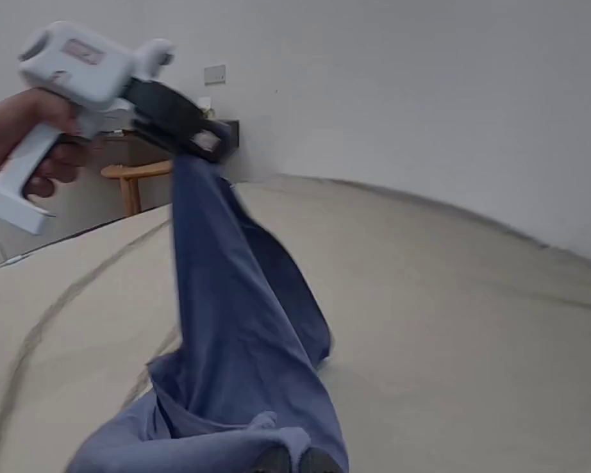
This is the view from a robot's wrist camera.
What is the depth separation between the spot at 543,41 and the spot at 457,19, the farther of the two? -> approx. 15.5 centimetres
What is the depth separation between the spot at 179,174 and the spot at 133,356, the farther of the two? -> approx. 17.3 centimetres
What is the depth separation between the spot at 406,447 and the spot at 550,350, the farther of the two? -> approx. 16.0 centimetres
What's the depth of the spot at 546,423 in this frame? -> approx. 38.8 centimetres
How far is the spot at 546,423 located from the spot at 133,356? -> approx. 63.9 centimetres
